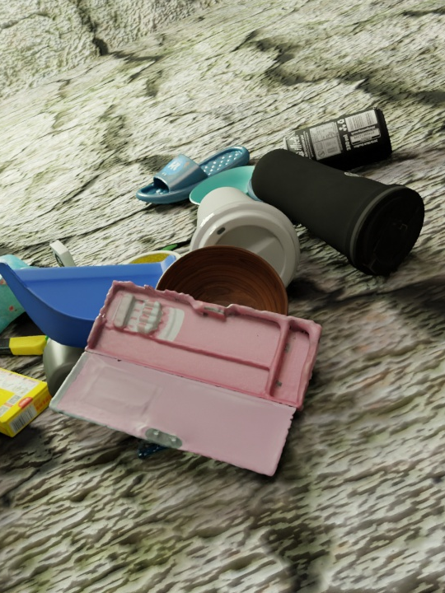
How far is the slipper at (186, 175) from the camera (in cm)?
131.7
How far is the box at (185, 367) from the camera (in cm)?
75.9
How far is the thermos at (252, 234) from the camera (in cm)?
98.1
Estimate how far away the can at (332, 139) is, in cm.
114.2
